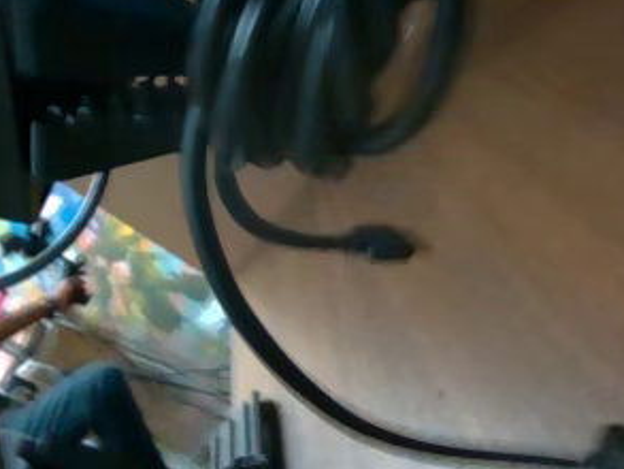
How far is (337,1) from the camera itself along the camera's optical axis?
0.340 ft

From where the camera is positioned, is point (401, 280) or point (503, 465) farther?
point (401, 280)

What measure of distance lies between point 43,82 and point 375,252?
45.8cm

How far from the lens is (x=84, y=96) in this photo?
0.149 meters

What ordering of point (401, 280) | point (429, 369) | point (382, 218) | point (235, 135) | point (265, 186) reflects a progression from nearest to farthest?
point (235, 135)
point (429, 369)
point (401, 280)
point (382, 218)
point (265, 186)

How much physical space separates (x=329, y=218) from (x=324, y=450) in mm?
304

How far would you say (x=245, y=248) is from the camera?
938mm

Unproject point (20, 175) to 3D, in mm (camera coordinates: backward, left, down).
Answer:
(-156, 67, -13)

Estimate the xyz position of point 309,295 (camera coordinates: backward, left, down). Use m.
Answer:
(-0.653, 0.003, 0.057)

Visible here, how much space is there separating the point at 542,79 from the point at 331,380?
27.5cm

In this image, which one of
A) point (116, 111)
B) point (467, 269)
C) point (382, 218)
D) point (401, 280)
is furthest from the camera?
point (382, 218)

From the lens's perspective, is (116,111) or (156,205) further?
(156,205)

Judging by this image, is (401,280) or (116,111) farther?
(401,280)

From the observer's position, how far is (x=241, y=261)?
0.917 metres

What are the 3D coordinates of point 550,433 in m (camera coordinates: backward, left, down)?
(-0.318, -0.108, 0.090)

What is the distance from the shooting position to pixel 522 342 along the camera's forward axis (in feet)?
1.215

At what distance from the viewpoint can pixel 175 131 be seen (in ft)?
0.525

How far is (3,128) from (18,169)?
1.1cm

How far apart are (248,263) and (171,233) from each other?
0.110 metres

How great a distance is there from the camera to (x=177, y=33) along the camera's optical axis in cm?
14.0

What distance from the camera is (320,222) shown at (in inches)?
29.36

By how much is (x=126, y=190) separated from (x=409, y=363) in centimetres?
54.3

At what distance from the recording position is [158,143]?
161 millimetres
